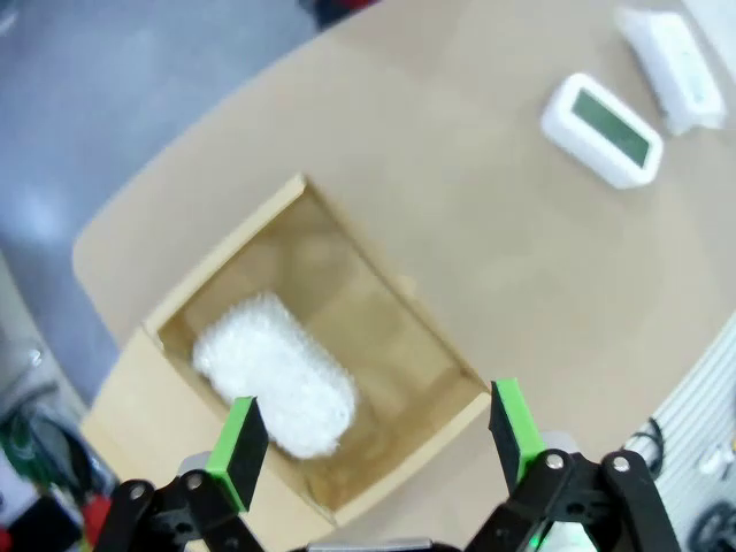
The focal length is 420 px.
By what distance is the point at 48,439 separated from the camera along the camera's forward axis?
110.8 centimetres

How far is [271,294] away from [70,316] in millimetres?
1340

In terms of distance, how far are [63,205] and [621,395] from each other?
5.664 ft

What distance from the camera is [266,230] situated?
0.396 m

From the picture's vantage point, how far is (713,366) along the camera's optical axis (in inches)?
22.77

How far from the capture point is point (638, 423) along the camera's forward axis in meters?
0.433

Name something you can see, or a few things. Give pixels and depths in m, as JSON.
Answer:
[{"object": "cardboard box", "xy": [391, 334], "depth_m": 0.412}, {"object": "bare white clock", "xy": [603, 129], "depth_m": 0.368}]

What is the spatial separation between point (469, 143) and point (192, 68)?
129.9 cm

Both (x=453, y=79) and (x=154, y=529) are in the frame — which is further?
(x=453, y=79)

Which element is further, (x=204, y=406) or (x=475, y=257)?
(x=475, y=257)

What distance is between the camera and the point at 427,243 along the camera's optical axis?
0.410 metres

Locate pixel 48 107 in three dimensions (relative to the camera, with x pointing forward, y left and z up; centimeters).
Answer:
(122.9, 131.7, 71.6)

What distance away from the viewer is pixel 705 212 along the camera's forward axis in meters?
0.427

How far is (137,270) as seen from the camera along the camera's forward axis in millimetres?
396

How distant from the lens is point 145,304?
1.304 ft

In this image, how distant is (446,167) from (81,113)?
1.556 m

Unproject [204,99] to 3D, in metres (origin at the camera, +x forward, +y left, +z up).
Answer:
(1.276, 0.580, 0.636)

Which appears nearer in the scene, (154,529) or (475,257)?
(154,529)
